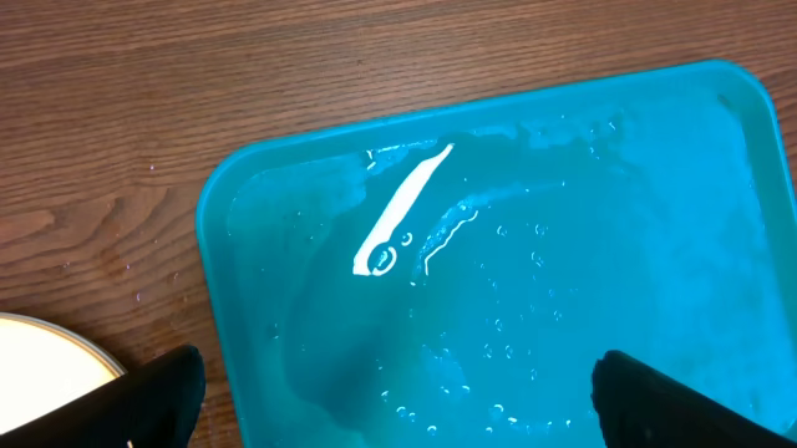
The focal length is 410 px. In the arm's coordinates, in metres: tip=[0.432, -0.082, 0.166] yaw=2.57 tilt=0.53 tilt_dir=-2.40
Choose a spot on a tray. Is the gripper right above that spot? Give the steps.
Tray: pixel (452, 247)
Spot straight below the gripper: (359, 291)
Gap right in the image ≈ 0.062 m
Gap up in the image ≈ 0.029 m
Image right, in the arm's axes = (cos(yaw), sin(yaw)) = (cos(2.57), sin(2.57)) = (-0.841, 0.541)
Image up, in the arm's axes = (-sin(yaw), cos(yaw)) = (-0.541, -0.841)
Move = gap right × image right + gap up × image up = 0.062 × (-0.841, 0.541) + 0.029 × (-0.541, -0.841) = (-0.068, 0.009) m
New position = tip + move = (0.432, -0.082) + (-0.068, 0.009) = (0.364, -0.073) m
Distance to move = √((-0.068)² + 0.009²) = 0.069 m
Lined up (within 0.02 m)? 0.069 ≥ 0.02, so no
